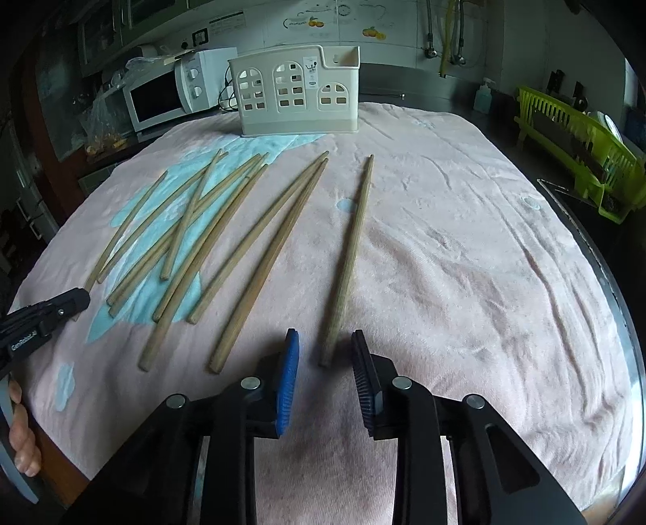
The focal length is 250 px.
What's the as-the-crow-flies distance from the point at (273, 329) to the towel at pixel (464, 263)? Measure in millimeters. approximately 137mm
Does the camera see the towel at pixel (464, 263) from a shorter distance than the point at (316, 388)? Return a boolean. false
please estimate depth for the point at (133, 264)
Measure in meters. approximately 0.179m
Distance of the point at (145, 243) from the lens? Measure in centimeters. approximately 19.5cm
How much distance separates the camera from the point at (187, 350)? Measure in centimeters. approximately 12.6cm
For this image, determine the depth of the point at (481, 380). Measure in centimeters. approximately 10.4cm
